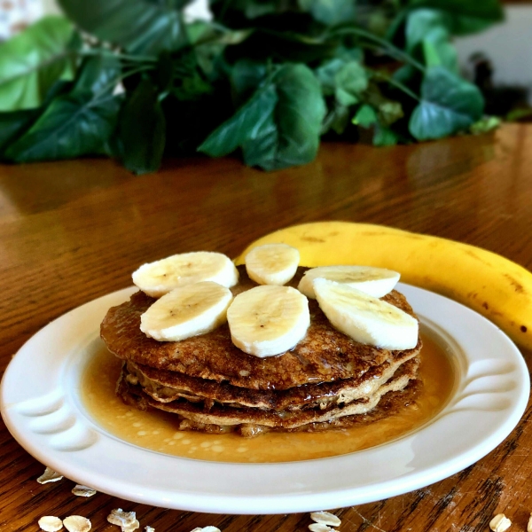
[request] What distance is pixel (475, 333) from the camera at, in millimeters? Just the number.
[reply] 353
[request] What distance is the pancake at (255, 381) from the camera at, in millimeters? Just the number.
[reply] 304
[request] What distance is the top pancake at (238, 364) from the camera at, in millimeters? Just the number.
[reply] 308
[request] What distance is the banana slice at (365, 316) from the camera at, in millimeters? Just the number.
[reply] 318
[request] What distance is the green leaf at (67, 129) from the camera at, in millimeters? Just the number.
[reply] 762
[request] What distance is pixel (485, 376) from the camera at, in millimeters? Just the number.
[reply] 322
